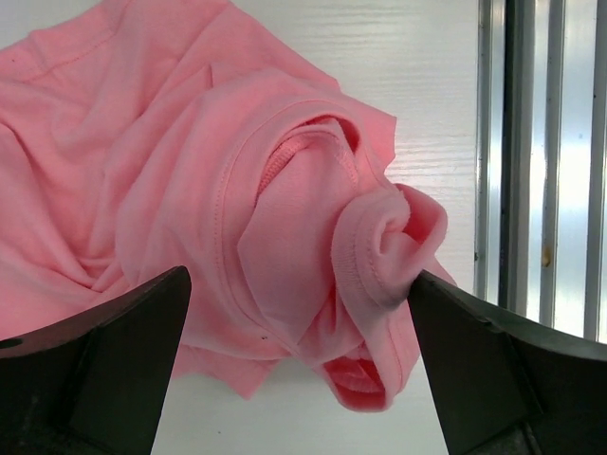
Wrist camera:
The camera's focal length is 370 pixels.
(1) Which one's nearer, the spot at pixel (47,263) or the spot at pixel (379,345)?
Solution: The spot at pixel (379,345), I think.
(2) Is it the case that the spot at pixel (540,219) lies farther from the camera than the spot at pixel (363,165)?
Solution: yep
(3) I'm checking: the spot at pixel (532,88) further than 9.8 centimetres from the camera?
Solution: yep
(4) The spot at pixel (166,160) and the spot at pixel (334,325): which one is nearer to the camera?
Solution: The spot at pixel (334,325) is nearer the lens.
